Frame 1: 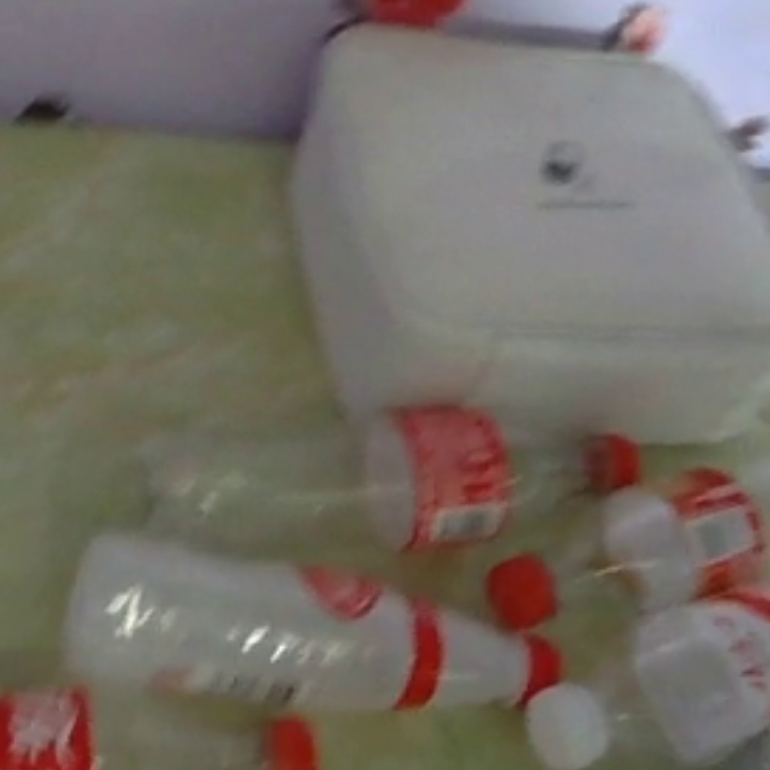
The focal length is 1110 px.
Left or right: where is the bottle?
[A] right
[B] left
B

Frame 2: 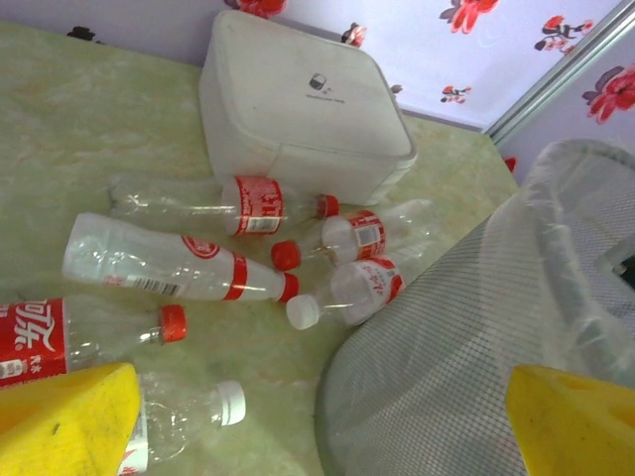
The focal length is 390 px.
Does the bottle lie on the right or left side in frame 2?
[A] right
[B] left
B

